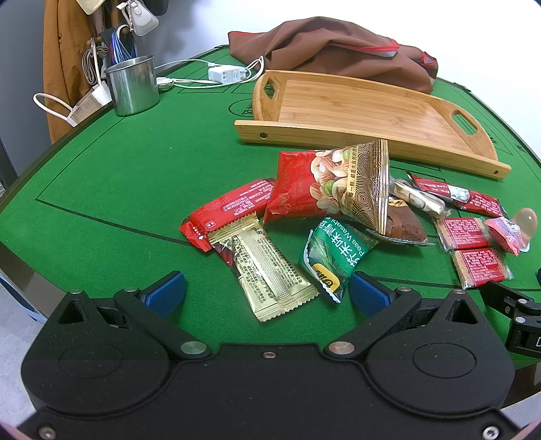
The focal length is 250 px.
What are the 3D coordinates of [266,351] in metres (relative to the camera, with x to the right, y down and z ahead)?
(-0.001, 0.036, 0.060)

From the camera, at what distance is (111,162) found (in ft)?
0.86

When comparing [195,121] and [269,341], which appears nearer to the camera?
[269,341]

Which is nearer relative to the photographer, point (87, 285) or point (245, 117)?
point (87, 285)

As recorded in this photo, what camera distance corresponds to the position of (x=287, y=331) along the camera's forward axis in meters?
0.13

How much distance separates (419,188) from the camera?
20.1cm

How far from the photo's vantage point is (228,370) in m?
0.05

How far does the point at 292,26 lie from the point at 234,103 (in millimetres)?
233

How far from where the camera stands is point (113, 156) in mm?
270

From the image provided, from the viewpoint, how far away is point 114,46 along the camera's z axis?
1.852ft

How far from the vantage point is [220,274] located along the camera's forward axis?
0.16 meters

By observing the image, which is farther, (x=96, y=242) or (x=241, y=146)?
(x=241, y=146)

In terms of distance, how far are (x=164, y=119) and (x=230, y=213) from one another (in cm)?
25.1

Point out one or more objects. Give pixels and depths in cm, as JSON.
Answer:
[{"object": "bare bamboo tray", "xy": [355, 102], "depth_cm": 36.1}, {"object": "green desk", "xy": [118, 203], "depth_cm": 21.0}]

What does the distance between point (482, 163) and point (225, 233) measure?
1.055 ft

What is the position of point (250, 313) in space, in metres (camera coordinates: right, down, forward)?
(-0.011, 0.060, 0.142)

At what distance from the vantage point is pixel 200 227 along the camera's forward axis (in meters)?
0.17

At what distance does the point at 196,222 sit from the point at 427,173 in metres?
0.25
